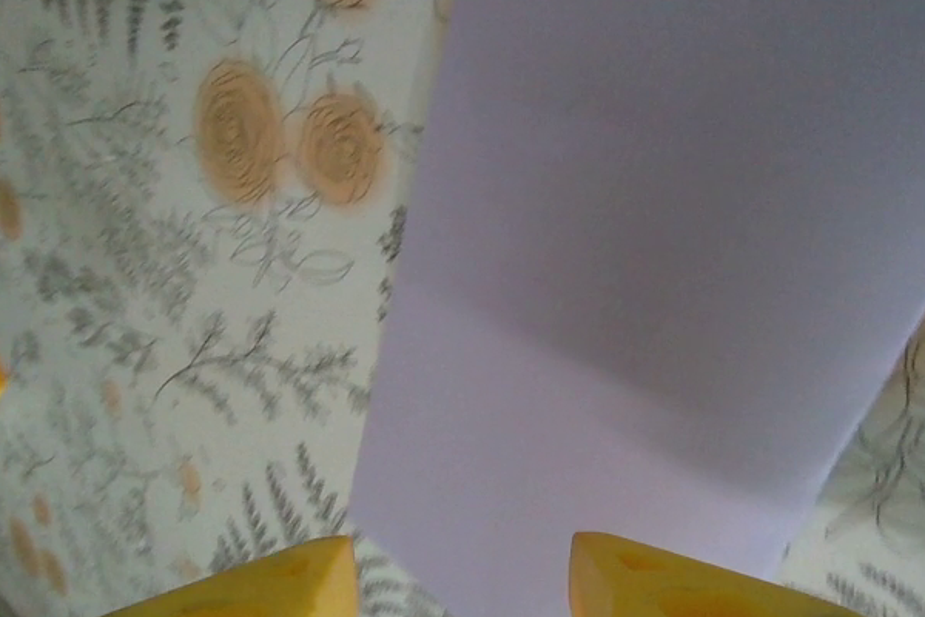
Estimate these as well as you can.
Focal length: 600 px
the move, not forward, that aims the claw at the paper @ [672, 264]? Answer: right: 38 mm, up: 37 mm
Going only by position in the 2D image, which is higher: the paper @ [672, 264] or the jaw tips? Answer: the paper @ [672, 264]
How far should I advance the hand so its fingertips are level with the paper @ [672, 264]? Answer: roughly 34 mm
